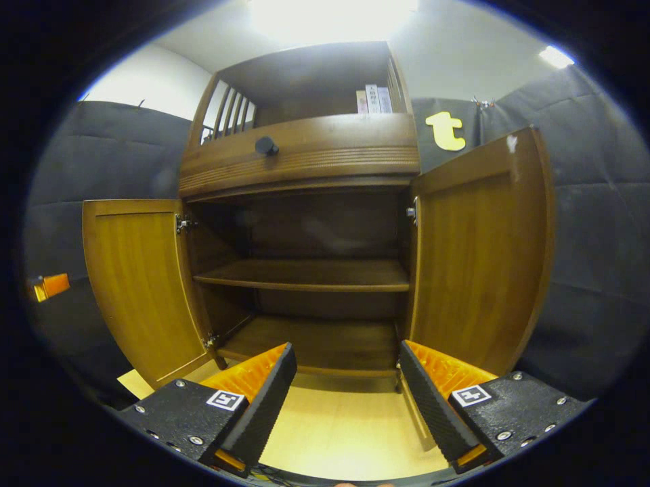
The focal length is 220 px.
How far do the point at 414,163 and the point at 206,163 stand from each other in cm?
46.5

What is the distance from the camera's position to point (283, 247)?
807mm

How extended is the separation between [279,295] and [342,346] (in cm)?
37.4

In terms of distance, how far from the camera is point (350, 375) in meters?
0.460

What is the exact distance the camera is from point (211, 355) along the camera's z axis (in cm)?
51.3

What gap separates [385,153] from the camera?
1.143 ft

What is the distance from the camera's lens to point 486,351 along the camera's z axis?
13.4cm

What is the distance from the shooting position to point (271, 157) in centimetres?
39.2

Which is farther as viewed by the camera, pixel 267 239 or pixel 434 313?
pixel 267 239

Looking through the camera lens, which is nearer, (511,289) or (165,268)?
(511,289)

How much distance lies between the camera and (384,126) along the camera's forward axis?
343 mm

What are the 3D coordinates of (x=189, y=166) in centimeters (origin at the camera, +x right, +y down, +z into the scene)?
(-35.9, -22.6, 44.8)

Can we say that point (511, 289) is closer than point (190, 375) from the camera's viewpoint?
Yes

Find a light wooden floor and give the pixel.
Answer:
(344, 425)

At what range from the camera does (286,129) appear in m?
0.378

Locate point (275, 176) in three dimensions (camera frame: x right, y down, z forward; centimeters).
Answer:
(-9.8, -14.8, 39.8)

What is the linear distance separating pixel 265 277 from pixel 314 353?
296 millimetres

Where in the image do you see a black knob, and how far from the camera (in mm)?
[265,145], 347 mm

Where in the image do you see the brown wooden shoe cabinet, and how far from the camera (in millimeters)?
(300, 159), 379 millimeters

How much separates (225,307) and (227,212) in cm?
36.0
